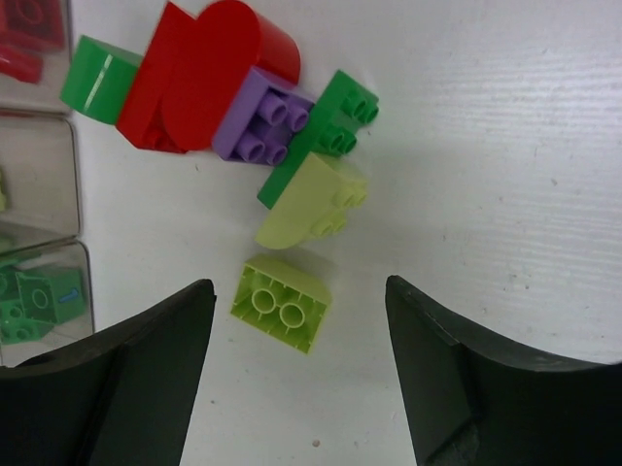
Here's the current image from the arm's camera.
fingertips to the lime yellow-green brick at x=327, y=186 along approach axis	33 mm.
the lime yellow-green brick at x=327, y=186 L/R of the jaws	Right.
remaining fingertip advance to the purple brick at x=268, y=111	34 mm.
side offset from the fingertips to the purple brick at x=268, y=111	10 mm to the left.
